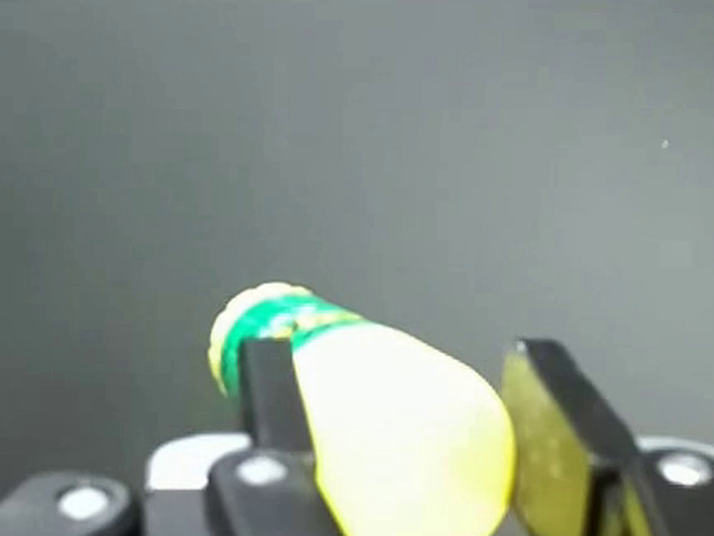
Q: Is the glue stick at [408, 456] more than 400 millimeters from where the picture was taken? (Y/N)
A: N
Q: Work out how far the spot at pixel [38, 444] is from the camera's viewpoint. Use mm.
A: About 408 millimeters from the camera.
Q: closer one? the spot at pixel [83, 175] / the spot at pixel [538, 370]
A: The spot at pixel [538, 370] sits closer.
